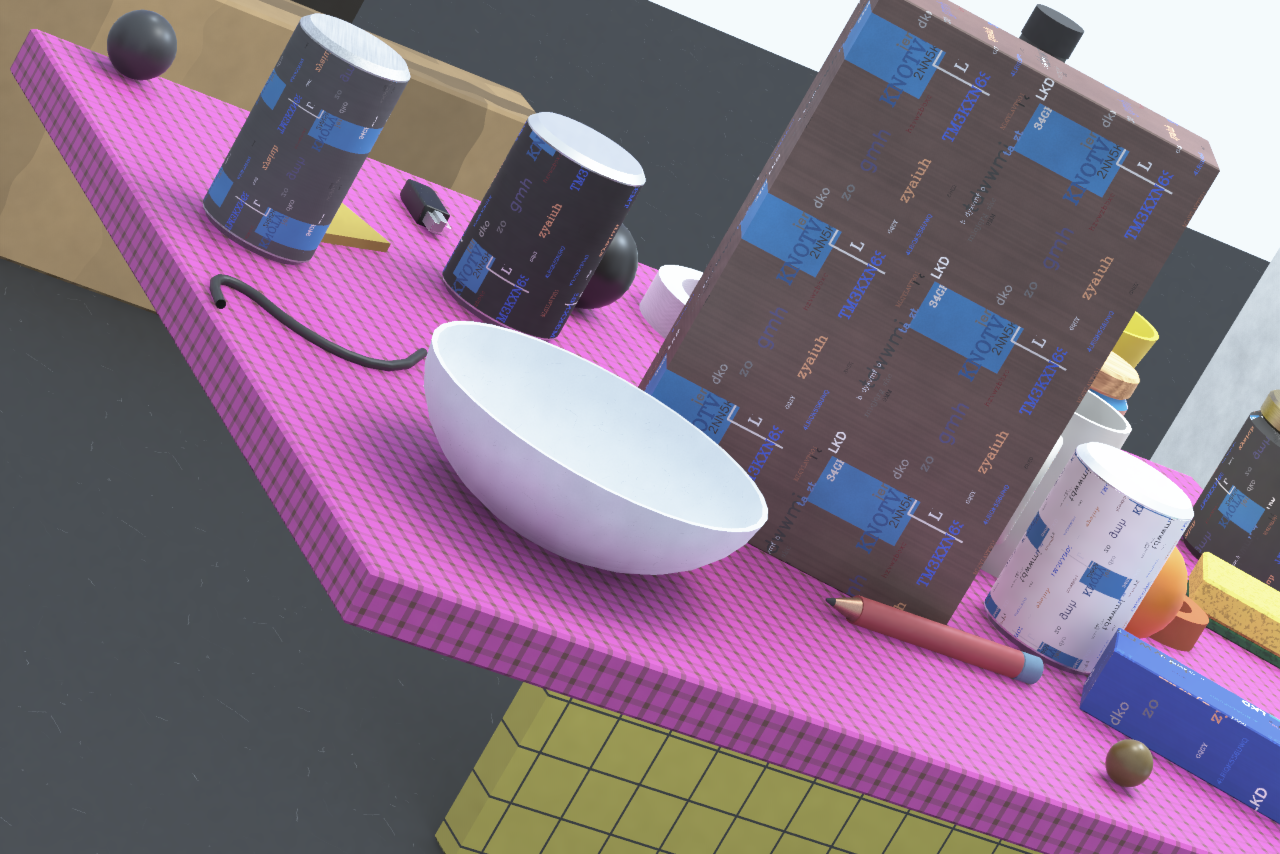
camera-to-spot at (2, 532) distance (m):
4.65
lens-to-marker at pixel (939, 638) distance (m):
2.70
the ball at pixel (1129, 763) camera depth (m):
2.65
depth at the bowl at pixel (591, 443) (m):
2.64
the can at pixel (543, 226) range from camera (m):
2.81
